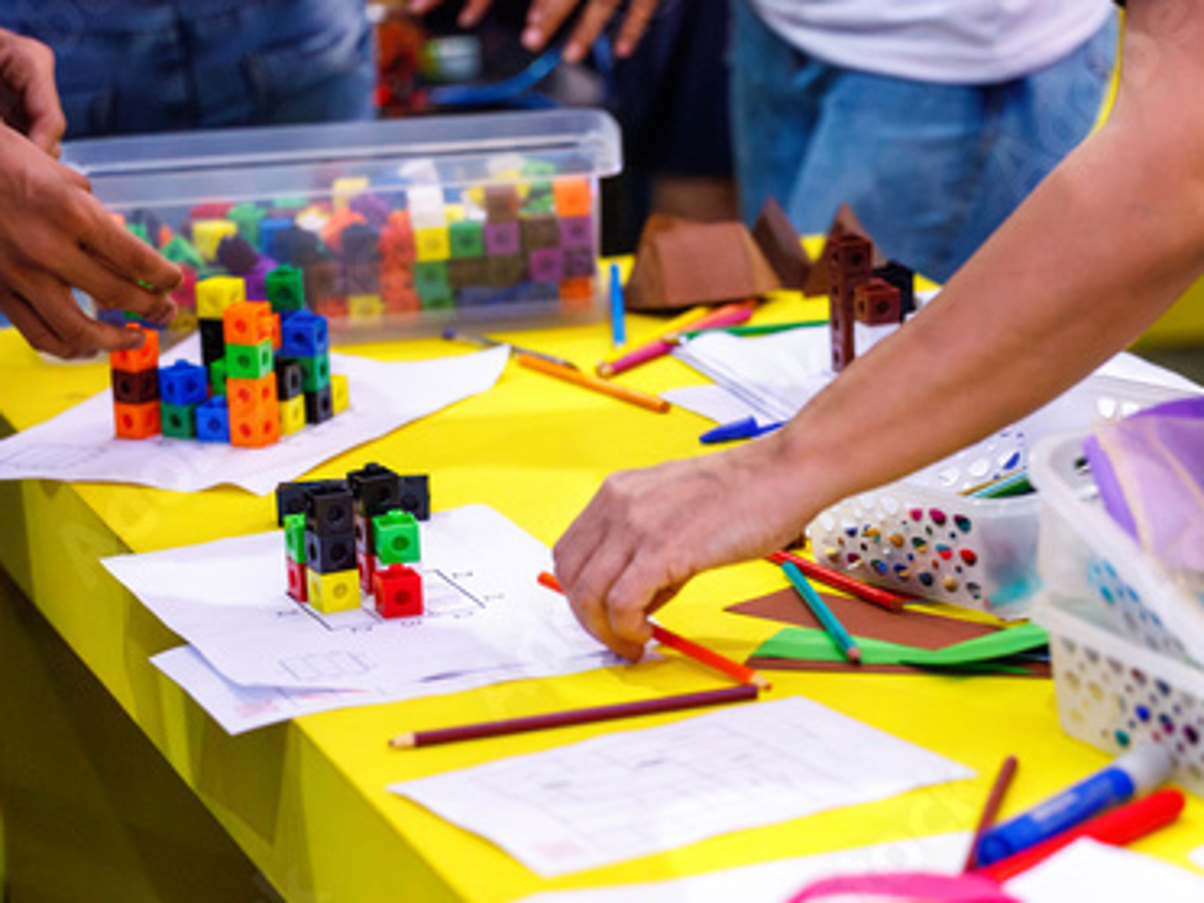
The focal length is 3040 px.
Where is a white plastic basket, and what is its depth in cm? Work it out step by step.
Location: (969, 525)
Edges: (859, 577), (1176, 377)
Size in the image = sqrt((1176 - 859)**2 + (577 - 377)**2) = 375 px
Actual size ~ 19.1 cm
Distance = focal length * actual size / size in the image = 3040 * 19.1 / 375 = 154.8 cm
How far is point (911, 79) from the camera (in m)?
2.446
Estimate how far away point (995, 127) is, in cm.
244.9
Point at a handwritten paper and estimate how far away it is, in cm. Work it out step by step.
Location: (678, 784)
Edges: (399, 791), (969, 771)
Size in the image = sqrt((969 - 399)**2 + (791 - 771)**2) = 570 px
Actual size ~ 24.9 cm
Distance = focal length * actual size / size in the image = 3040 * 24.9 / 570 = 132.8 cm
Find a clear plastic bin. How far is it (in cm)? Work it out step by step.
Location: (377, 215)
Edges: (98, 195), (597, 228)
Size in the image = sqrt((597 - 98)**2 + (228 - 195)**2) = 500 px
Actual size ~ 35.0 cm
Distance = focal length * actual size / size in the image = 3040 * 35.0 / 500 = 212.8 cm
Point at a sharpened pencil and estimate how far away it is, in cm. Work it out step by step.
Location: (574, 716)
Edges: (390, 742), (755, 691)
Size in the image = sqrt((755 - 390)**2 + (742 - 691)**2) = 369 px
Actual size ~ 16.9 cm
Distance = focal length * actual size / size in the image = 3040 * 16.9 / 369 = 139.2 cm
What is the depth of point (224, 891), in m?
2.014
